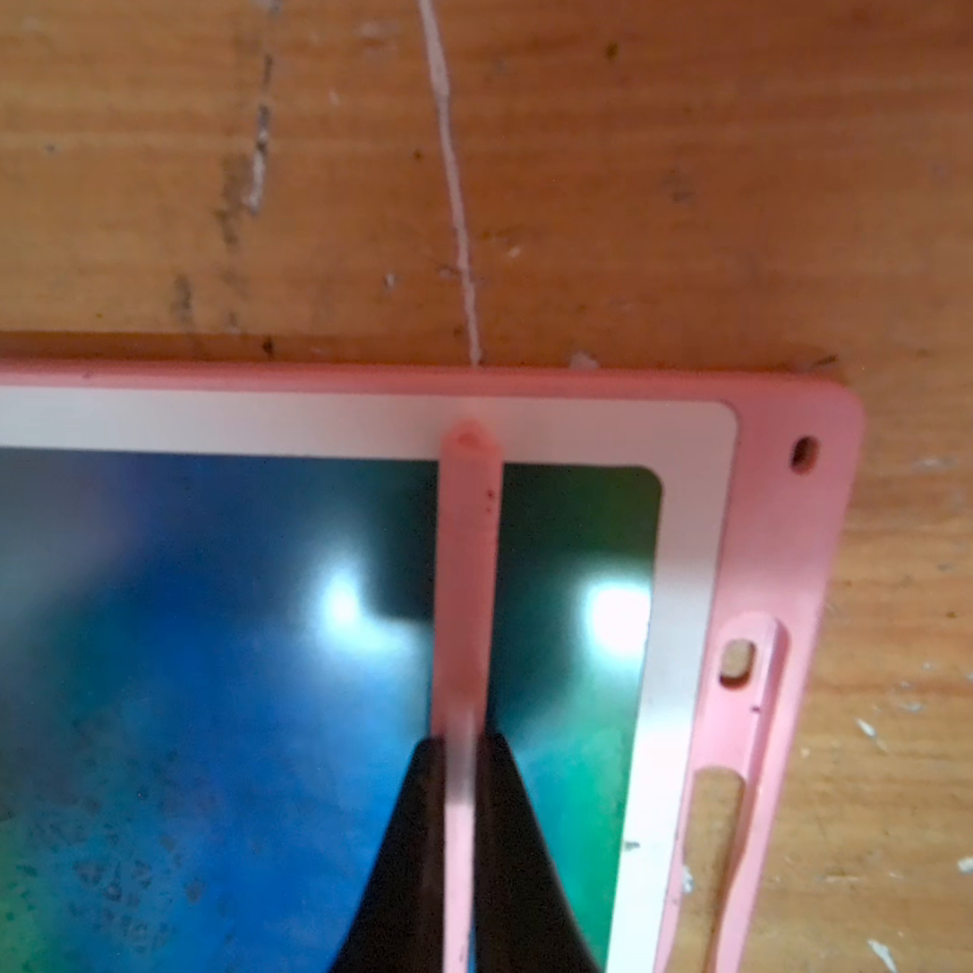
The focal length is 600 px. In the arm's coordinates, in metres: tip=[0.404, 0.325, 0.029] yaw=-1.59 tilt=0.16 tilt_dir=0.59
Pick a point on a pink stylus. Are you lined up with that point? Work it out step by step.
Pink stylus: at (469, 572)
Where the gripper would land: (474, 732)
Error right in the image ~ -0.001 m
Error up in the image ~ 0.031 m
Image right, in the arm's axes = (cos(yaw), sin(yaw)) = (cos(-1.59), sin(-1.59)) = (-0.019, -1.000)
Image up, in the arm's axes = (-sin(yaw), cos(yaw)) = (1.000, -0.019)
Move = error right * image right + error up * image up = -0.001 * (-0.019, -1.000) + 0.031 * (1.000, -0.019) = (0.031, 0.000) m
Target = tip + move = (0.404, 0.325) + (0.031, 0.000) = (0.435, 0.325) m
Distance to move = sqrt(0.031**2 + 0.000**2) = 0.031 m
Lined up (within 0.02 m)? 0.031 >= 0.02, so no
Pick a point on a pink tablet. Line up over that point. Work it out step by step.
Pink tablet: at (781, 499)
Where the gripper would land: (474, 732)
Error right in the image ~ 0.043 m
Error up in the image ~ 0.043 m
Image right, in the arm's axes = (cos(yaw), sin(yaw)) = (cos(-1.59), sin(-1.59)) = (-0.019, -1.000)
Image up, in the arm's axes = (-sin(yaw), cos(yaw)) = (1.000, -0.019)
Move = error right * image right + error up * image up = 0.043 * (-0.019, -1.000) + 0.043 * (1.000, -0.019) = (0.042, -0.044) m
Target = tip + move = (0.404, 0.325) + (0.042, -0.044) = (0.446, 0.281) m
Distance to move = sqrt(0.042**2 + (-0.044)**2) = 0.061 m
Already lined up (within 0.02 m)? 0.061 >= 0.02, so no
